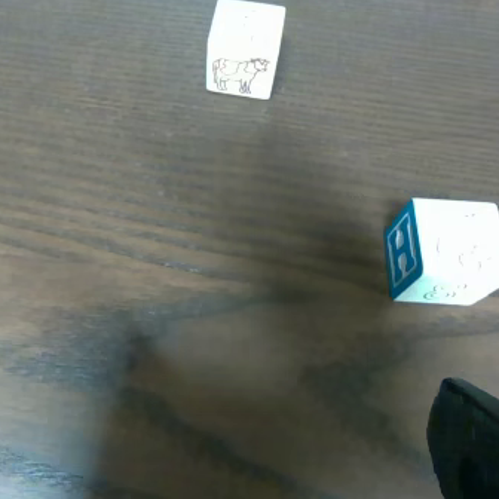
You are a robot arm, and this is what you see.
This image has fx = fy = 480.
Question: Looking down the gripper's axis, how far ahead of the tips is the blue-sided cube seen at (401, 238)? Measure in meters. Digits only.
Answer: 0.089

Question: Which way and how far, on each of its three axes, should the hand travel to reach the cow drawing? Measure in meters. Digits only. Count right and up and forward as positive.
Answer: [0.011, 0.043, 0.153]

Question: How should I move, left or right, to get my gripper in line with the blue-sided cube seen at (401, 238)?
Answer: right

